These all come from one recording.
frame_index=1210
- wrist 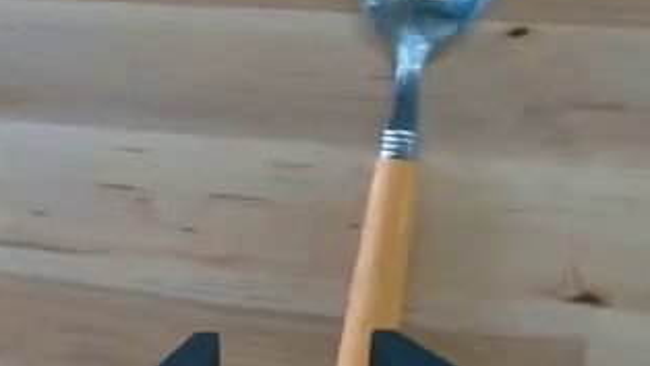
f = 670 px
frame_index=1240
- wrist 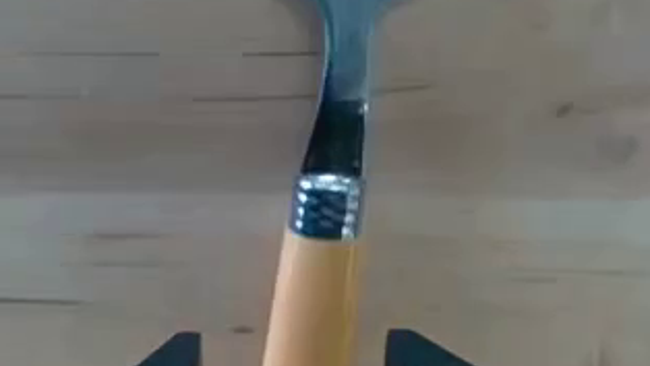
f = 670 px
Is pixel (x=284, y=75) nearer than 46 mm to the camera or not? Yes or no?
no
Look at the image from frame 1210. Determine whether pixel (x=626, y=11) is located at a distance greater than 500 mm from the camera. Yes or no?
no
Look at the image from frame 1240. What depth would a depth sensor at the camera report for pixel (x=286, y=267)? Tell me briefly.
Pixel (x=286, y=267) sits 116 mm from the camera.
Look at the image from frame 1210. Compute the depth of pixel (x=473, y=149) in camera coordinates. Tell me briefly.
The distance between the lens and pixel (x=473, y=149) is 232 mm.
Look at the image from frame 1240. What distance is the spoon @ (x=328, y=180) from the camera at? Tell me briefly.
Seen from the camera, the spoon @ (x=328, y=180) lies at a depth of 110 mm.
